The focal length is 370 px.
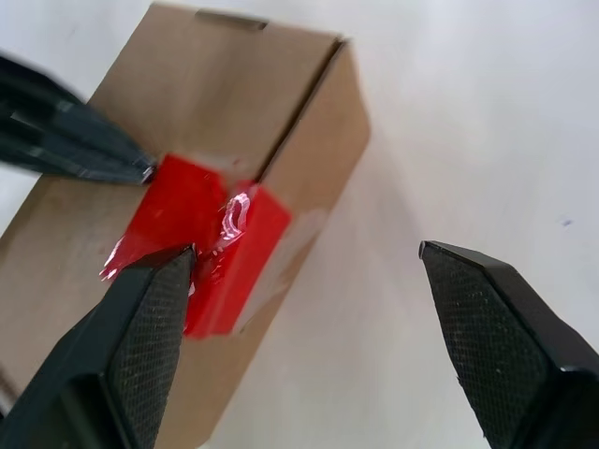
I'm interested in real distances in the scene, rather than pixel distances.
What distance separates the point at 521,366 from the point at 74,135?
0.13 m

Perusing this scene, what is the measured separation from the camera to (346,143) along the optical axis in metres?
0.15

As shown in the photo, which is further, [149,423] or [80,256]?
[80,256]

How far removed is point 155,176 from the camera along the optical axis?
0.12 meters

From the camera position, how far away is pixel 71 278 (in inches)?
4.69

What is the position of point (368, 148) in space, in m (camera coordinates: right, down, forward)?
(0.036, -0.033, 0.168)

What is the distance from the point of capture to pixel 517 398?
62 millimetres

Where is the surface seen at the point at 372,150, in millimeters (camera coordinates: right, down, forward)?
(38, -32, 167)

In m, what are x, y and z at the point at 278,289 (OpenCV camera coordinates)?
(-0.004, 0.027, 0.143)

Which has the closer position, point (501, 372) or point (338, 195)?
point (501, 372)

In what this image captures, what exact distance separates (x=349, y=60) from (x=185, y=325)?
9.8cm

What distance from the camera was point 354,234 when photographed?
0.508 ft

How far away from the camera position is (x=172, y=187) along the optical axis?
0.375 feet

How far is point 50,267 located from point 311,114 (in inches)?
3.94

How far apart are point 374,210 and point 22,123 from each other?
127 mm

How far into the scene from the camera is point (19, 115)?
11.1cm

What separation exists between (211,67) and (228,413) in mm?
134

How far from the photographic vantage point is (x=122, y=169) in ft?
0.39

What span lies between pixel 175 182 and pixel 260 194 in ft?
0.09

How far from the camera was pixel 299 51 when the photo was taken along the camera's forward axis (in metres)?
0.12

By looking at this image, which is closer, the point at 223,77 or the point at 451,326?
the point at 451,326

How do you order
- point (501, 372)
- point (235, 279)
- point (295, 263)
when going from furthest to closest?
point (295, 263), point (235, 279), point (501, 372)

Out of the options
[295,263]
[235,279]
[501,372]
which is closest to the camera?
[501,372]
